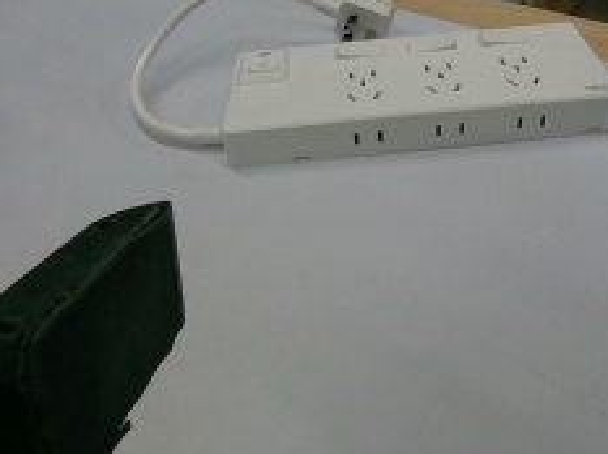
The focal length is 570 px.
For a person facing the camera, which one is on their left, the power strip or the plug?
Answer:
the power strip
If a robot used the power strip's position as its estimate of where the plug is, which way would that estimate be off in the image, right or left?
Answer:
right
